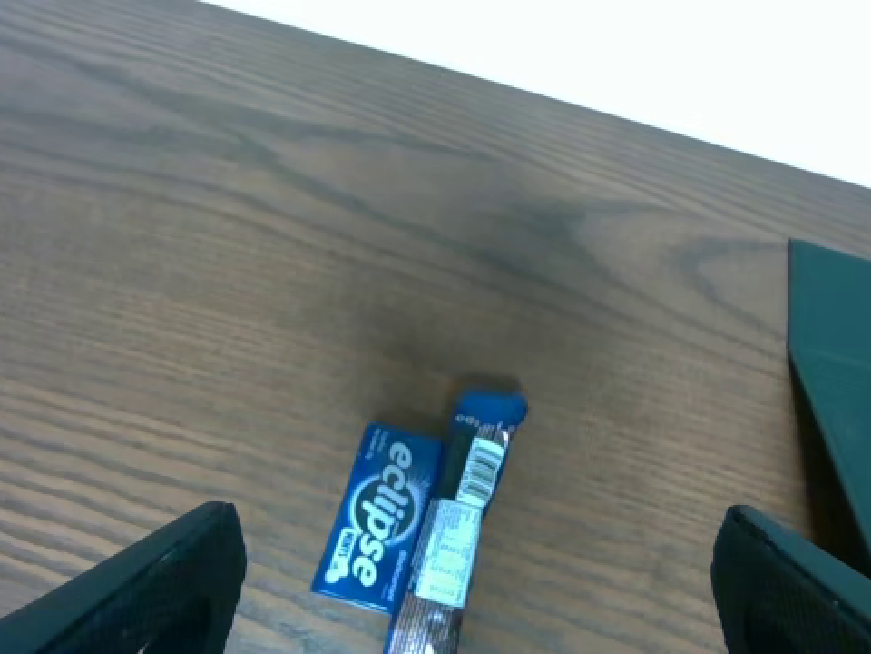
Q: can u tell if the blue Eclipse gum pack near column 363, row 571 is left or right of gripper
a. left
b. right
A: a.
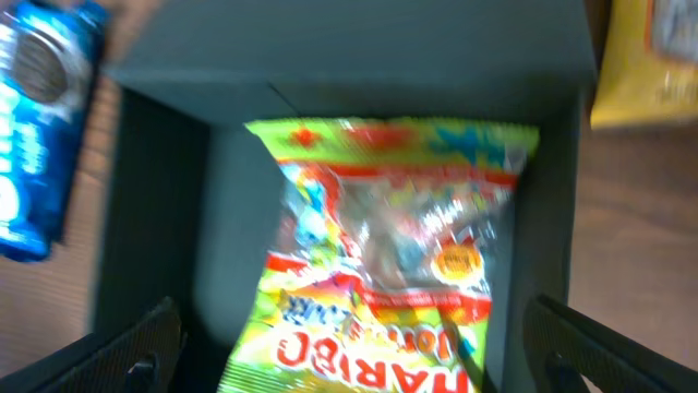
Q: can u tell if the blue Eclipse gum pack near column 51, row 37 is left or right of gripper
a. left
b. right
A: a.
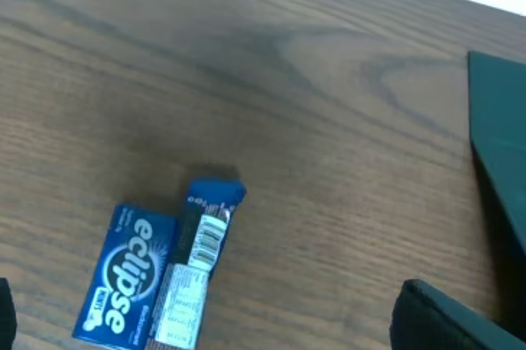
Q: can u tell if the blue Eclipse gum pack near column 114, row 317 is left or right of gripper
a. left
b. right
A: a.
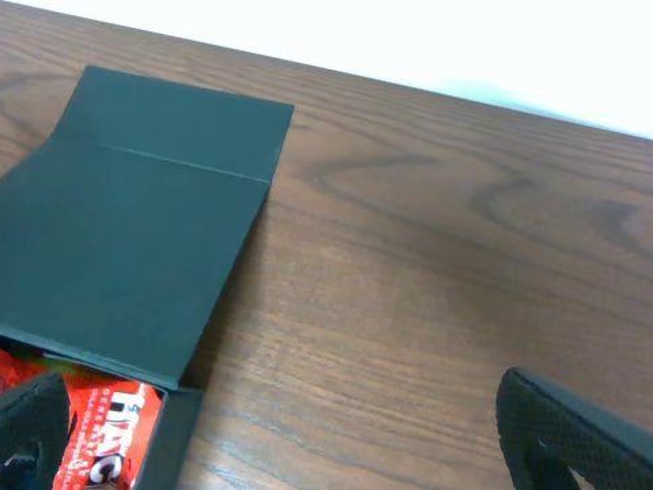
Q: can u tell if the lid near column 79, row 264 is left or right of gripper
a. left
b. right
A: a.
